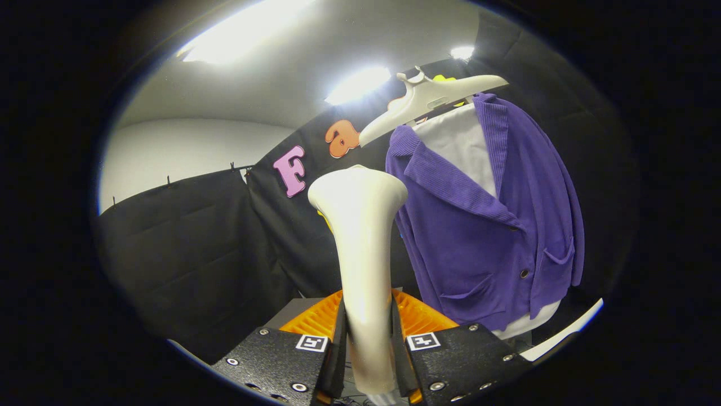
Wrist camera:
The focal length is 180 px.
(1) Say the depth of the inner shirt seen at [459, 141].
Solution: 277 millimeters
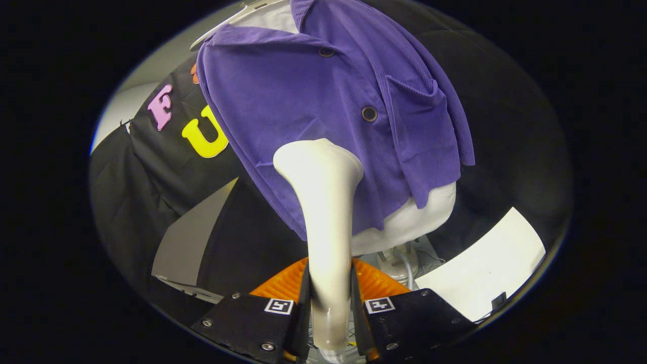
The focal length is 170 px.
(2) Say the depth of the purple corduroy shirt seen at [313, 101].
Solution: 202 millimeters
